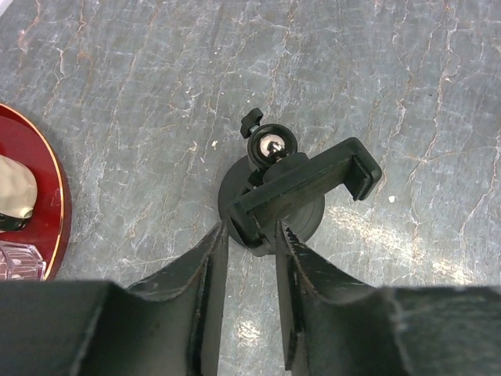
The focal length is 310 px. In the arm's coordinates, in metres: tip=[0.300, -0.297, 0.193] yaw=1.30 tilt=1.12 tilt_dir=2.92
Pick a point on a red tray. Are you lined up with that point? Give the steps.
Red tray: pixel (23, 144)
Spot straight below the gripper: (251, 227)
Offset right in the image ≈ -0.290 m
Offset up in the image ≈ 0.121 m
Image right, in the arm's axes = (cos(yaw), sin(yaw)) = (cos(1.30), sin(1.30)) = (0.267, 0.964)
Image up, in the arm's axes = (-sin(yaw), cos(yaw)) = (-0.964, 0.267)
Move = offset right * image right + offset up * image up = -0.290 * (0.267, 0.964) + 0.121 * (-0.964, 0.267) = (-0.194, -0.247) m
New position = tip + move = (0.300, -0.297) + (-0.194, -0.247) = (0.106, -0.544) m
Distance to move = sqrt((-0.194)^2 + (-0.247)^2) = 0.314 m
Lined up (within 0.02 m)? 0.314 >= 0.02, so no
